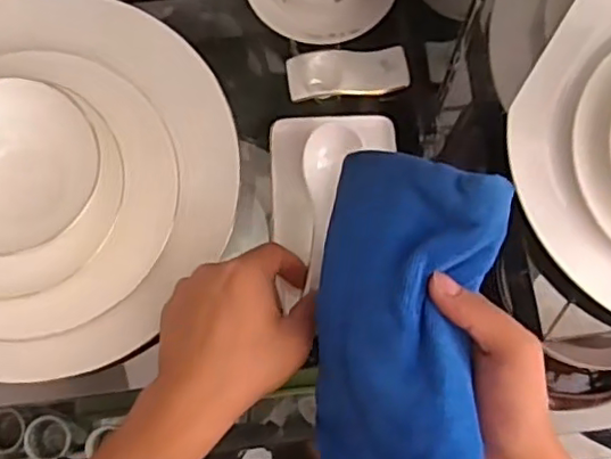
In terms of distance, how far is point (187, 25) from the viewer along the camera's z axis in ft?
1.80

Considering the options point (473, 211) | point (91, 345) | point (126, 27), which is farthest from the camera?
point (126, 27)

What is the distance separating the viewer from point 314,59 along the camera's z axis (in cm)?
48.0

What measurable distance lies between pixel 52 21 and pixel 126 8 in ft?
0.18

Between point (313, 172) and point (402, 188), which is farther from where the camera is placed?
point (313, 172)

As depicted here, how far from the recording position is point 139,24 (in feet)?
1.64

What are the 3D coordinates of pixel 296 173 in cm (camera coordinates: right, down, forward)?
(-0.6, -3.8, 46.4)

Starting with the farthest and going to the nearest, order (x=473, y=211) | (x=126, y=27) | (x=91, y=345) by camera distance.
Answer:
1. (x=126, y=27)
2. (x=91, y=345)
3. (x=473, y=211)

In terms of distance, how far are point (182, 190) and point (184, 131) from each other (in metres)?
0.04

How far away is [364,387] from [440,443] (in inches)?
1.87

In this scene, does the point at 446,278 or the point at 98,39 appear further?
the point at 98,39

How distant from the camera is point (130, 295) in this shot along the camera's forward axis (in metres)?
0.44

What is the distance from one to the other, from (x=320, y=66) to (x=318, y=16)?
0.04 meters

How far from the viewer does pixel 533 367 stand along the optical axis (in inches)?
13.36

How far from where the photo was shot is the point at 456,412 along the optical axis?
32.4 centimetres

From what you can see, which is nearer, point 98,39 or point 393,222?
point 393,222

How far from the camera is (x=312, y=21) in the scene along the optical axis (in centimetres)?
48.7

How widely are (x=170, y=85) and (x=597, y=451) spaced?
114.3cm

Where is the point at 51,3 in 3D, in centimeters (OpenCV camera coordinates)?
(-18.7, -16.6, 50.6)

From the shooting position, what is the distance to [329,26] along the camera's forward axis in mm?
489

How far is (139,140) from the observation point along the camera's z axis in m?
0.45

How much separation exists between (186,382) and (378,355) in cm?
10.8

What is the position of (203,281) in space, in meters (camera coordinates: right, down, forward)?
(-0.059, 0.030, 0.393)
